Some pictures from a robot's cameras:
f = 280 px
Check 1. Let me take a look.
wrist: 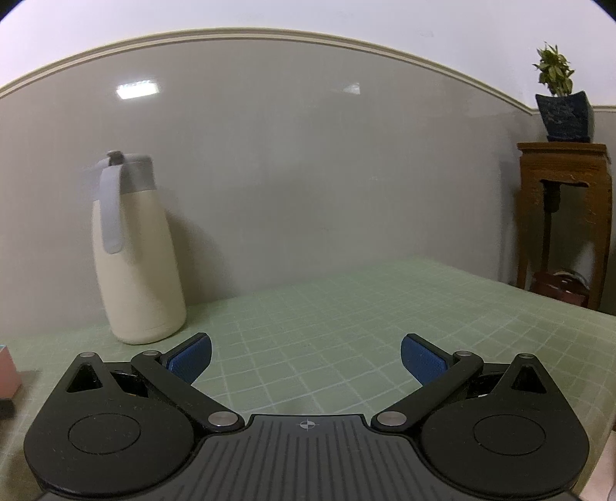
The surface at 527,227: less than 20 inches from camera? No
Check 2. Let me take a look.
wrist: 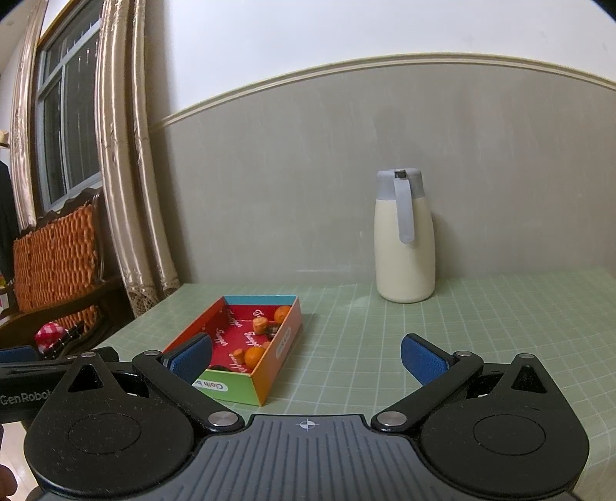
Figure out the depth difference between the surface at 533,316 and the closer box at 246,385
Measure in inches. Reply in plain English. Depth difference is 2.8 inches.
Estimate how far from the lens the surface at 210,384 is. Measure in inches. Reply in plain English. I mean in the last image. About 13.9 inches.
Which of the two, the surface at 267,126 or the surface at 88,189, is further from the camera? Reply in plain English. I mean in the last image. That would be the surface at 88,189.
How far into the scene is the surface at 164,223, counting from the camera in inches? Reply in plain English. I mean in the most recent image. About 34.9 inches from the camera.
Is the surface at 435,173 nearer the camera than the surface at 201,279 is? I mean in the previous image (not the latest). No
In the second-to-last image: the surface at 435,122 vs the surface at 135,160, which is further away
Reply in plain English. I'd go with the surface at 435,122.
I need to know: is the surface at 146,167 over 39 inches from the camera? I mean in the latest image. No
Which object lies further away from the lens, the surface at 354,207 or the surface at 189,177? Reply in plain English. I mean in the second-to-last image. Probably the surface at 354,207.
